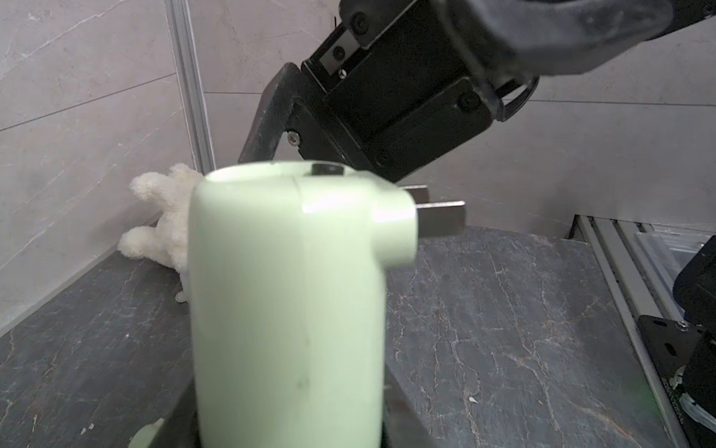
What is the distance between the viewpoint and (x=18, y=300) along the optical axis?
456 millimetres

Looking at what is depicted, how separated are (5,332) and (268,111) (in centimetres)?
54.4

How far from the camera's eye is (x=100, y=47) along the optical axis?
0.517 meters

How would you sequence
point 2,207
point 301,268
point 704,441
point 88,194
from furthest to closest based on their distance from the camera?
1. point 88,194
2. point 2,207
3. point 704,441
4. point 301,268

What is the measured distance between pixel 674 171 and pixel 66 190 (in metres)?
0.923

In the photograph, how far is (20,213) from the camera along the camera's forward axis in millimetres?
442

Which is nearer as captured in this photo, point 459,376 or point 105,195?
point 459,376

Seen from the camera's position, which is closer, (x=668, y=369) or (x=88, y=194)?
(x=668, y=369)

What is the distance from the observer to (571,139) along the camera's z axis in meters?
0.640

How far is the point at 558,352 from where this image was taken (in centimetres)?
45.8

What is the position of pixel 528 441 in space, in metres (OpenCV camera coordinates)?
(0.143, 0.175, 0.377)

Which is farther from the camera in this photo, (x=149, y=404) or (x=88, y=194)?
(x=88, y=194)

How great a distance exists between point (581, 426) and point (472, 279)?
190mm

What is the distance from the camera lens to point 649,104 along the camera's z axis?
59.5cm

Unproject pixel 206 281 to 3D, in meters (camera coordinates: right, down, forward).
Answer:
(-0.024, 0.008, 0.055)

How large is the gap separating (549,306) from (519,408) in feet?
0.513

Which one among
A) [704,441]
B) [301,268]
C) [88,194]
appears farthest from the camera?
[88,194]

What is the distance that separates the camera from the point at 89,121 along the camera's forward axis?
52.0 centimetres

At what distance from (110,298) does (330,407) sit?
1.819ft

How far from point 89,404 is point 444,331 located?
1.309ft

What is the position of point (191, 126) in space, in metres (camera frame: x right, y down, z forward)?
(-0.375, -0.204, 0.753)

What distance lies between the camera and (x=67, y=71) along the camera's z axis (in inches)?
18.52

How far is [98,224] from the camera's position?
56.1 centimetres
